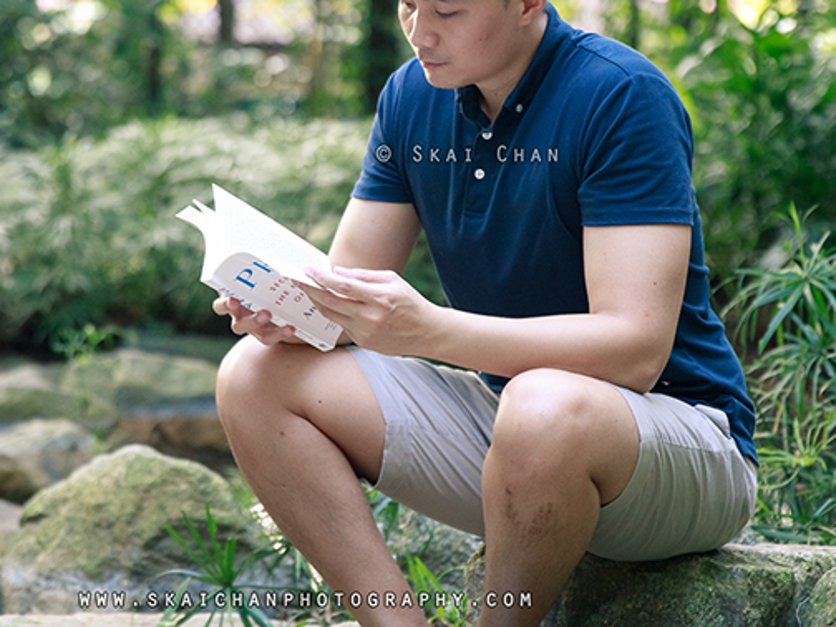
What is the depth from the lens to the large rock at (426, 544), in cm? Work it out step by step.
Edges: (382, 531), (466, 565)
True span parallel to the image plane ≈ 19.5 cm
Span in the image = √((466 - 382)² + (565 - 531)²) = 91 px
Focal length ≈ 1180 px
Depth = focal length · true span / span in the image = 1180 · 19.5 / 91 = 252.9 cm
